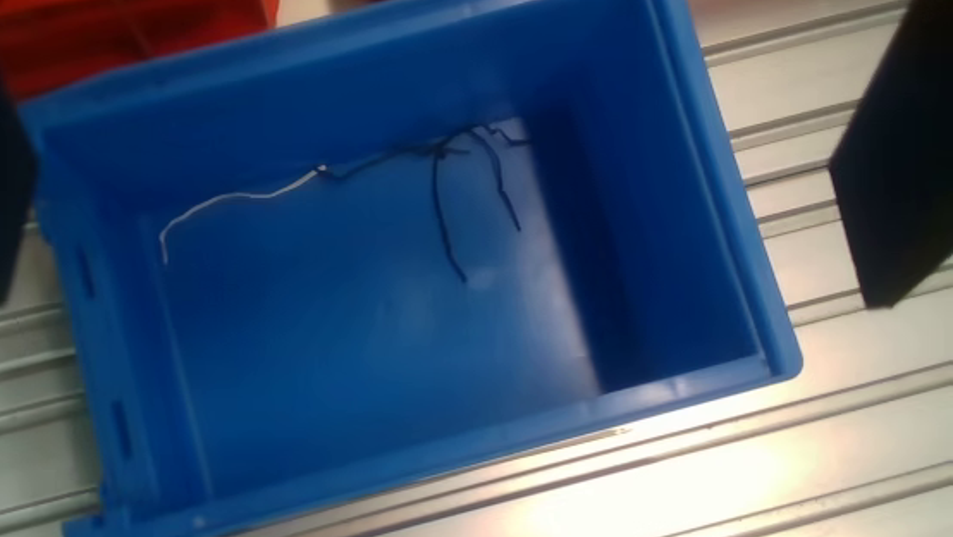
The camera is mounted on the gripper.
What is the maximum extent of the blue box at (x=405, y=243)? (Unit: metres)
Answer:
0.234
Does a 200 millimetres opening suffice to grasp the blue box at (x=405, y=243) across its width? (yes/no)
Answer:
Yes
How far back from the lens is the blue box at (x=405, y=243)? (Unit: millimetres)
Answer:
449
